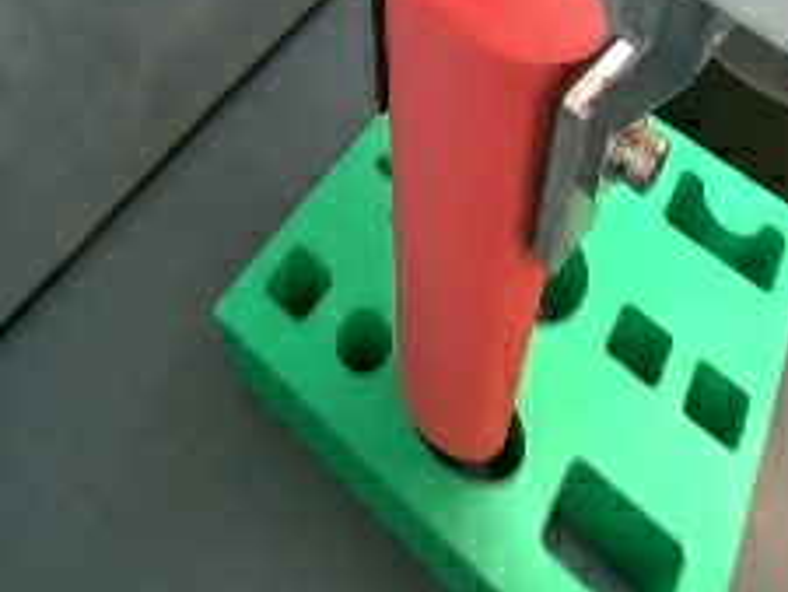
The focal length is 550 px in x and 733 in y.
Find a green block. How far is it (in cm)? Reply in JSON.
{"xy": [646, 404], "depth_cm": 24.6}
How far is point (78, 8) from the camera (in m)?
0.313
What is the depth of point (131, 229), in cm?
32.5
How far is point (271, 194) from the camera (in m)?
0.345
